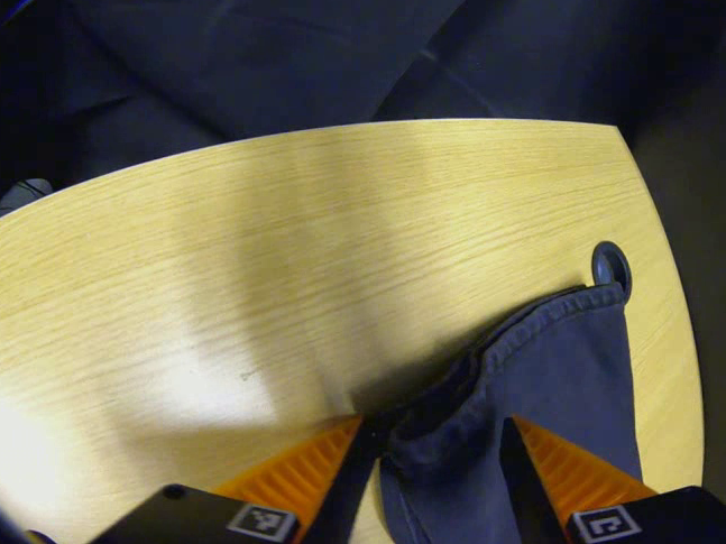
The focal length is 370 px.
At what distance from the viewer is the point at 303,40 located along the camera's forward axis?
45.2 cm

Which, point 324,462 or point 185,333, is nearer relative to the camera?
point 324,462

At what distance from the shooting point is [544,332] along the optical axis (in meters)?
0.18

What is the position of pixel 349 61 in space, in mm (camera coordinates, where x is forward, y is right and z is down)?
(485, -44, -379)

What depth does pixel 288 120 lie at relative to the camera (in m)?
0.63

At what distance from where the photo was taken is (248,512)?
2.69 inches

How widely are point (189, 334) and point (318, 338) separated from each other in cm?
5.9

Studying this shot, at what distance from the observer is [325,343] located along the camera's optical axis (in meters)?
0.16

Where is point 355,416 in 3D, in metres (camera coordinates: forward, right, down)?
(0.153, -0.006, 0.074)

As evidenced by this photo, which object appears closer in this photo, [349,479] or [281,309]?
[349,479]

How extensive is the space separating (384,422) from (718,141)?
1.242ft

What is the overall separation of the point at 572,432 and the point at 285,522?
18.2 centimetres

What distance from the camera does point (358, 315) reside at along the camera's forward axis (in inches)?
6.61

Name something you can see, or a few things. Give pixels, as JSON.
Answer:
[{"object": "cuffs", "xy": [517, 379]}]

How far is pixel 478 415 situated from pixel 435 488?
4.7cm

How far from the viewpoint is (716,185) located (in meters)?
0.20

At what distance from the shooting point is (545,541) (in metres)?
0.06

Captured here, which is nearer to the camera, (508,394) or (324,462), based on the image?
(324,462)
